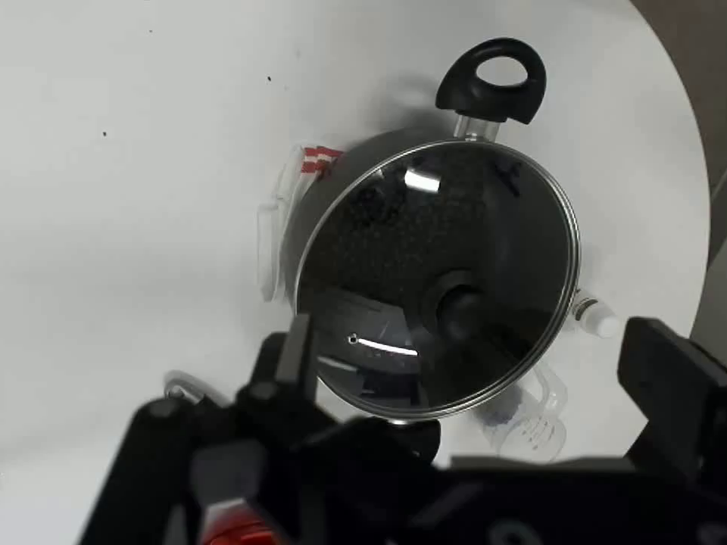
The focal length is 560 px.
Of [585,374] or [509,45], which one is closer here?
[509,45]

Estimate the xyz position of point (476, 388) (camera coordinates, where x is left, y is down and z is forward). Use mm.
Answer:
(-107, 110, 527)

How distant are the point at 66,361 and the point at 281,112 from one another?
0.30 meters

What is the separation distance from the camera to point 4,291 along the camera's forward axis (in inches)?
18.74

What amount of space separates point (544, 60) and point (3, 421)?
608mm

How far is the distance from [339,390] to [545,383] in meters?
0.30

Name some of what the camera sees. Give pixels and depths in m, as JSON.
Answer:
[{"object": "cup", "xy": [530, 436], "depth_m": 0.685}]

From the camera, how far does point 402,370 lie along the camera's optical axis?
579mm

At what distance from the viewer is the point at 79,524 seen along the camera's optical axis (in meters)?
0.59

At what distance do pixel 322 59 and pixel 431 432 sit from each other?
13.74 inches

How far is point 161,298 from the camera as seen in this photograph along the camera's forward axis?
1.682 feet

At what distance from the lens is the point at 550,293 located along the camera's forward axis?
1.661 ft

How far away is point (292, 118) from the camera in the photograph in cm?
47.7

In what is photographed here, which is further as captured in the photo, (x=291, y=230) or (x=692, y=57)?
(x=692, y=57)

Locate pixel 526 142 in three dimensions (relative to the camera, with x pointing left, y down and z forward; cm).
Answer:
(-15.9, -12.7, 54.3)

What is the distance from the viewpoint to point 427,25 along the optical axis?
47.5cm

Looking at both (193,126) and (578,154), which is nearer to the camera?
(193,126)

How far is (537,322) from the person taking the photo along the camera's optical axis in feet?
1.71
